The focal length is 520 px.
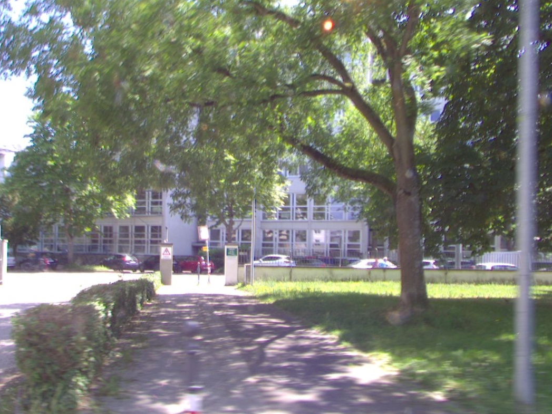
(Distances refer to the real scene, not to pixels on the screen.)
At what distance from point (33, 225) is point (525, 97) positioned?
44.8 metres

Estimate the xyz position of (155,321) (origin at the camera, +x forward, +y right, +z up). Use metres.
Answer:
(9.53, -2.30, -2.10)

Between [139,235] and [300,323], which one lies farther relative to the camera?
[139,235]

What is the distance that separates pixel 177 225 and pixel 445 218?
133 ft

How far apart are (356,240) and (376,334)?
165 feet

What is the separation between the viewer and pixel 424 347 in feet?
24.2

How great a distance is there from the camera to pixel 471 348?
738 cm

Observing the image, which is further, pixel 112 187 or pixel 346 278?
pixel 346 278

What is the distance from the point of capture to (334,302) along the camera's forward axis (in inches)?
558

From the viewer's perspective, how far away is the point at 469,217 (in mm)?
14849

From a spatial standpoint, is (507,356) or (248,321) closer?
(507,356)

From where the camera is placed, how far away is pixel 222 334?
8301 millimetres

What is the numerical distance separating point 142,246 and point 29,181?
1459 cm

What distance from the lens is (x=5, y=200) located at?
4403 centimetres

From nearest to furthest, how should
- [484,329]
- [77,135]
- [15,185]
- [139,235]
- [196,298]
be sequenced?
[484,329]
[77,135]
[196,298]
[15,185]
[139,235]

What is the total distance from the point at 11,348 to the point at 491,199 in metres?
14.0

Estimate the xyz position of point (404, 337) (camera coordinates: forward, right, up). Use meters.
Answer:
(8.29, 1.99, -1.98)

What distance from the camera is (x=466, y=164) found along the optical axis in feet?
52.4

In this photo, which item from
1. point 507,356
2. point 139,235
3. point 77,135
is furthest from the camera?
point 139,235

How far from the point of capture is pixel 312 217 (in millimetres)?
55435

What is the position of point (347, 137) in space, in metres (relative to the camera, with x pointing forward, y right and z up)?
(14.50, 1.89, 1.78)

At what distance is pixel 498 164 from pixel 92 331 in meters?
13.3

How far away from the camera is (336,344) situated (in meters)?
7.77
